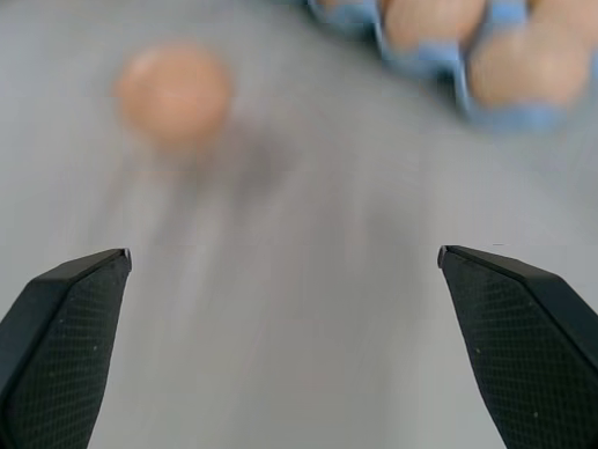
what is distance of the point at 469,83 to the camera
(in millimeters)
191 millimetres

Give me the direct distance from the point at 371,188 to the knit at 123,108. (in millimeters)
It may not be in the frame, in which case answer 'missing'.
missing

